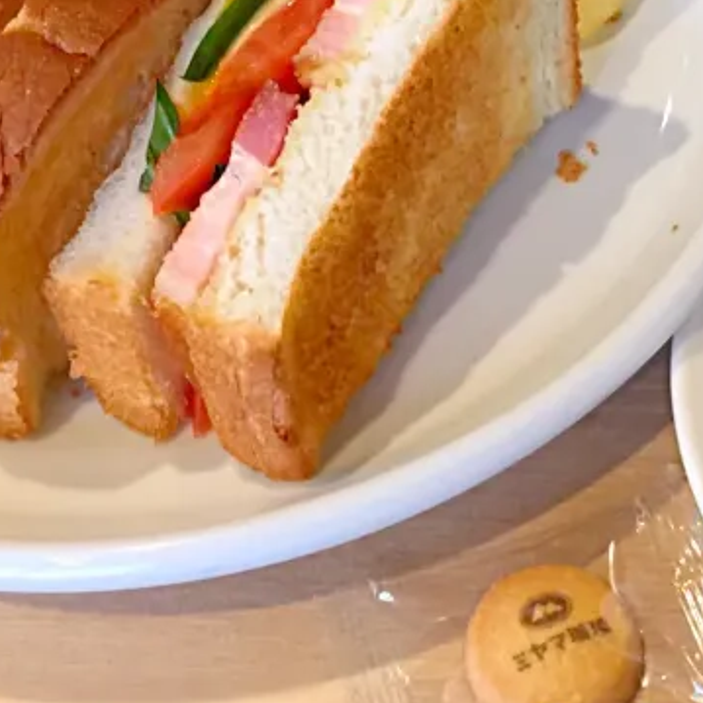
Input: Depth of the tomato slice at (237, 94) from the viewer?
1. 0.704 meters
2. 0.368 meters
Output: 2. 0.368 meters
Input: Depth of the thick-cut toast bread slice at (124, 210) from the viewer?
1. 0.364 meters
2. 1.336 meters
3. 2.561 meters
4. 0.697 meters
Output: 1. 0.364 meters
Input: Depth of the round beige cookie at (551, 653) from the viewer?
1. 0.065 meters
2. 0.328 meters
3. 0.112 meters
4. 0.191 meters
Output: 2. 0.328 meters
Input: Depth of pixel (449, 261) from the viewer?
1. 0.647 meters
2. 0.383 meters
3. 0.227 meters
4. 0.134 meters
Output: 2. 0.383 meters
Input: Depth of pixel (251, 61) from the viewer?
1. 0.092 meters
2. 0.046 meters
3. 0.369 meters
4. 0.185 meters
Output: 3. 0.369 meters
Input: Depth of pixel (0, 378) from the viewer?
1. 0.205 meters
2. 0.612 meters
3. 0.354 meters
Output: 3. 0.354 meters
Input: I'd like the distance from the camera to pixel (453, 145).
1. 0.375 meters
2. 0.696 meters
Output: 1. 0.375 meters
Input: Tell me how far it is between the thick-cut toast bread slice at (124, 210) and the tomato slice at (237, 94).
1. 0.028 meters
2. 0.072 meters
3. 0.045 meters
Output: 1. 0.028 meters
